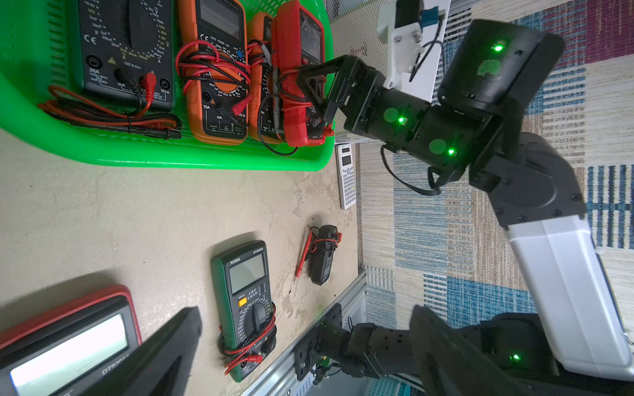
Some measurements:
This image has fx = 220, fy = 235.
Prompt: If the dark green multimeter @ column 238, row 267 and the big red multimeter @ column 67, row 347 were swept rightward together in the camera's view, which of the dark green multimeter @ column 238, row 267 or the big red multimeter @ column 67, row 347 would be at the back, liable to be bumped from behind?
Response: The big red multimeter

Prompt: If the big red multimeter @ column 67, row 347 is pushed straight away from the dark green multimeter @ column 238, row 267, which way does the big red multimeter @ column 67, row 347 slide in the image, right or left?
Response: Left

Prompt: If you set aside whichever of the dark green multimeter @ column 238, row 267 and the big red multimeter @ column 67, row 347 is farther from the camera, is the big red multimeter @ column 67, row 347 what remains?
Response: Yes

